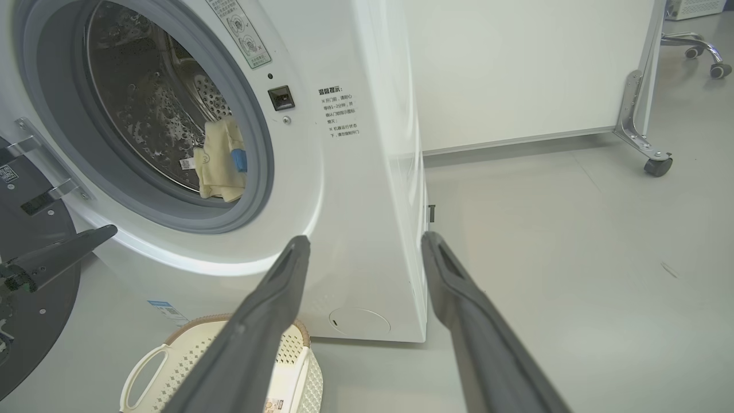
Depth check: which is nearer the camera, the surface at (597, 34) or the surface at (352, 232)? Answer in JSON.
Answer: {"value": "surface at (352, 232)"}
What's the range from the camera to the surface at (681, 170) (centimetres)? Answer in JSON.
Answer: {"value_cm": 70.8}
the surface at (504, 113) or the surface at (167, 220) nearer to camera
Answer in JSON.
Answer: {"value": "surface at (167, 220)"}
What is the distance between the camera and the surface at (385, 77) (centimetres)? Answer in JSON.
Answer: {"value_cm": 28.5}
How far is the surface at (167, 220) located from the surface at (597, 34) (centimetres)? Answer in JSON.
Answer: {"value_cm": 103.3}
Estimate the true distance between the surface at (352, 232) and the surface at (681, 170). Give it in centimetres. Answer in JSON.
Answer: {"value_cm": 93.4}
